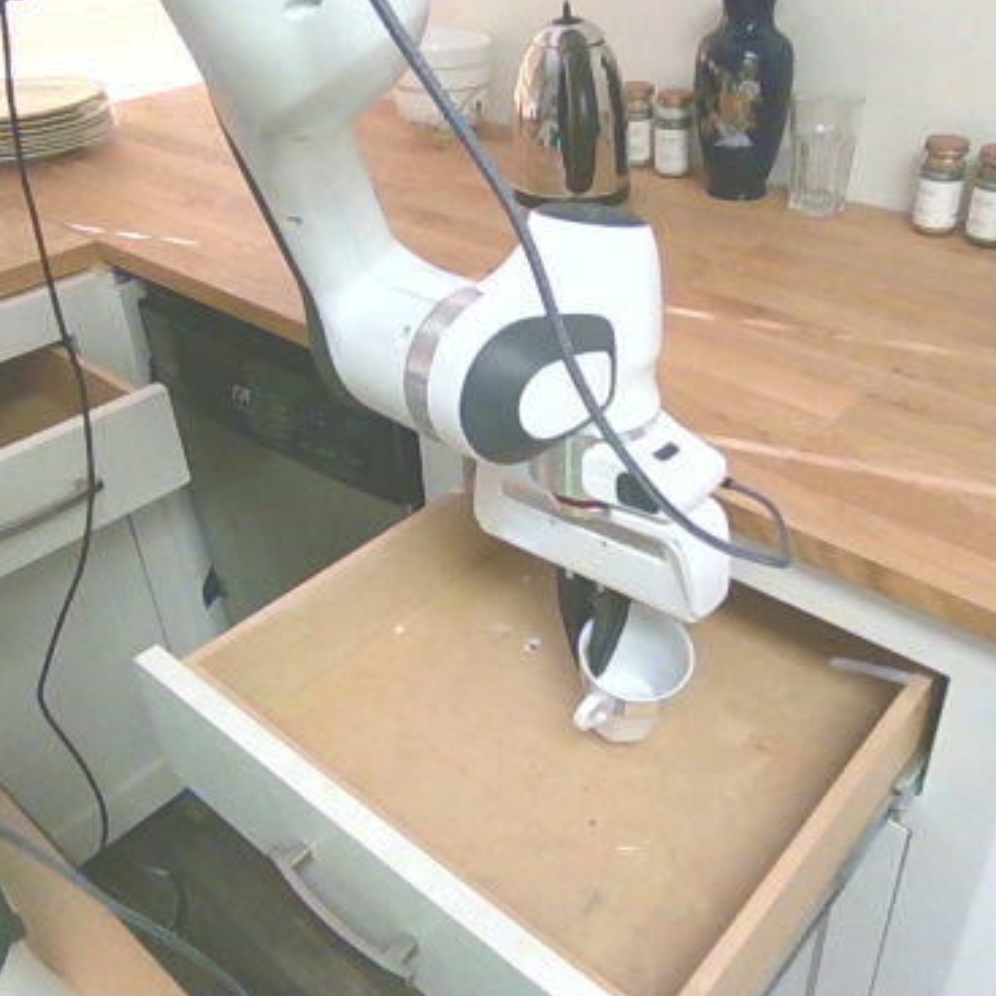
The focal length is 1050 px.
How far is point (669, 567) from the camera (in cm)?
67.6
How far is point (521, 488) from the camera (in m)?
0.745
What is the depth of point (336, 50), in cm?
42.5
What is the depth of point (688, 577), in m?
0.665
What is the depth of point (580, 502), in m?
0.690
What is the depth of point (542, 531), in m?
0.743
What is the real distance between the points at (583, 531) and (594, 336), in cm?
17.6
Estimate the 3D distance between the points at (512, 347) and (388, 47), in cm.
17.0
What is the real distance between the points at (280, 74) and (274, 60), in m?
0.007
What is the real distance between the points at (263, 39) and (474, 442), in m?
0.233
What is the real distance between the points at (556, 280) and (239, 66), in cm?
21.1
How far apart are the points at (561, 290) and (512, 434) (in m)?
0.086
